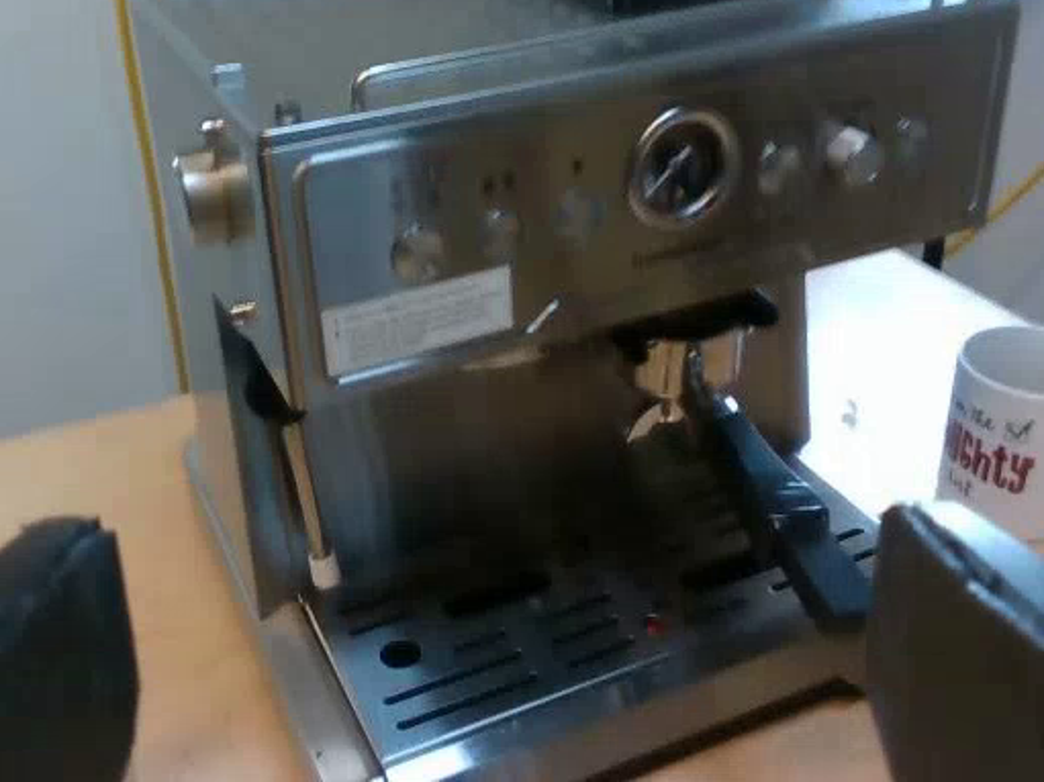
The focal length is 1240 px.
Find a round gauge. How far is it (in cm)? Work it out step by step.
Position in the image: (685, 166)
Endpoints: (673, 227), (693, 111)
Size in the image = sqrt((693 - 673)^2 + (227 - 111)^2) = 118 px
True size ≈ 4.3 cm
Distance from the camera = focal length * true size / size in the image = 1240 * 4.3 / 118 = 45.2 cm
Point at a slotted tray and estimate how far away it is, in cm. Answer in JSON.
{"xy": [558, 650], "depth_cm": 54.9}
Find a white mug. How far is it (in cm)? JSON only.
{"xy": [1024, 425], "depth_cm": 65.4}
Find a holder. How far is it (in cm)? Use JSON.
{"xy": [671, 395], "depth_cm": 54.5}
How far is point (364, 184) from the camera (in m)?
0.39
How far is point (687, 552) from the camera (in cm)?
60.5
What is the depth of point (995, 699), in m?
0.10
